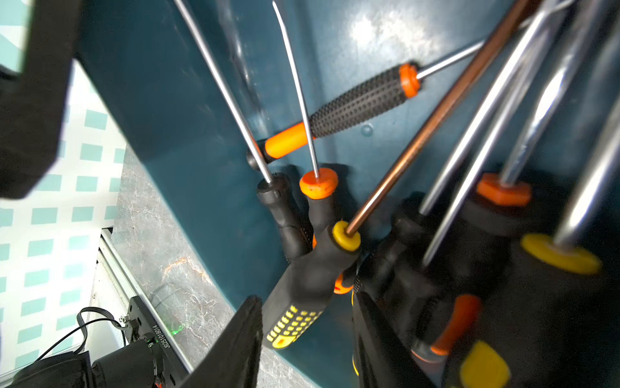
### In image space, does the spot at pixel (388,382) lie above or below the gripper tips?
below

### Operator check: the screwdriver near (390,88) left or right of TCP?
right

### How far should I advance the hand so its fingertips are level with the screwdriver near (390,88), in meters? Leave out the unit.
0.024

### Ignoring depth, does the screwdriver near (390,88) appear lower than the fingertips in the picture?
no

